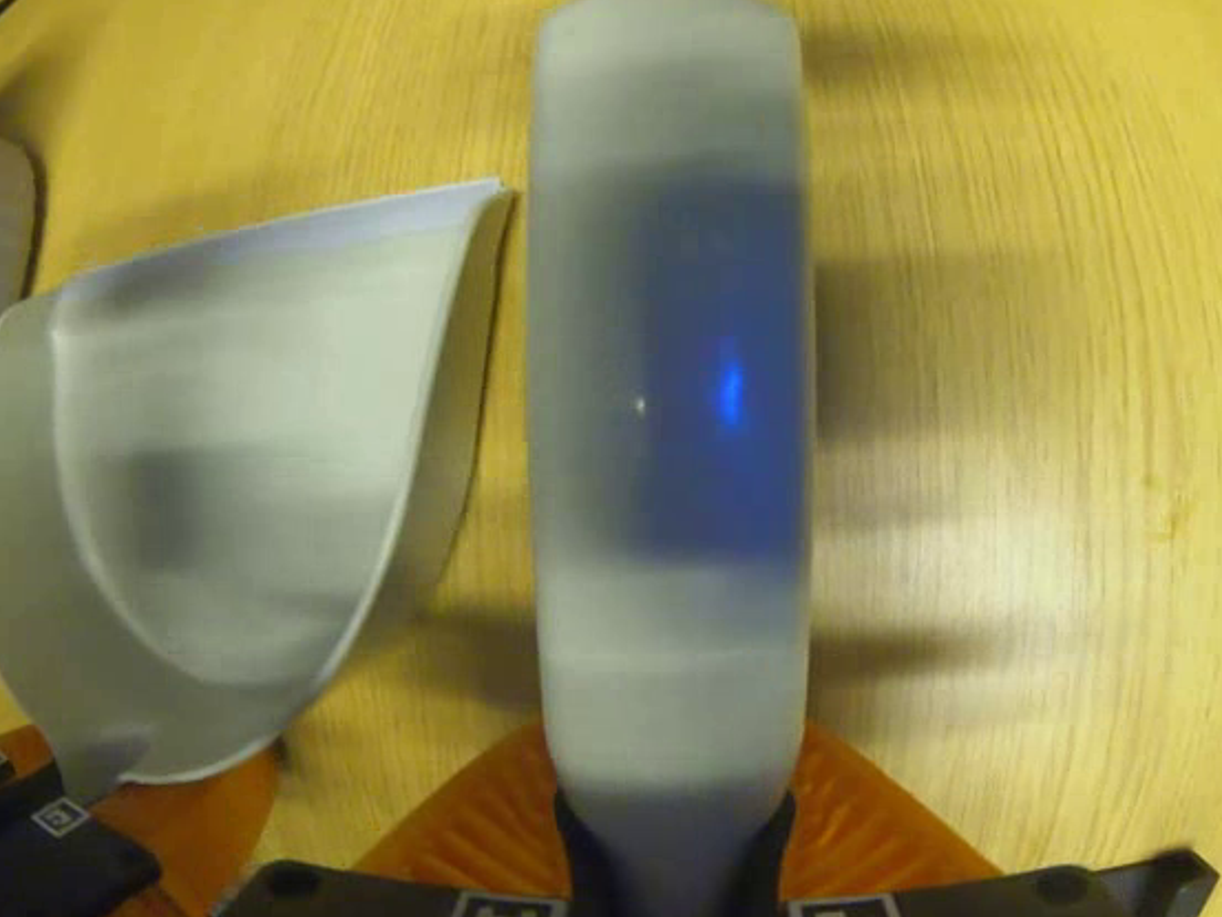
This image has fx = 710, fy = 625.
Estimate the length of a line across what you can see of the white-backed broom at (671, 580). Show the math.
True size ≈ 3.5 cm
Edges: (535, 580), (807, 580)
Size in pixels = 807 - 535 = 272 px
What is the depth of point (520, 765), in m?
0.110
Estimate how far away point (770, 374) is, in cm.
8.4
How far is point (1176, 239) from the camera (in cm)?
16.1
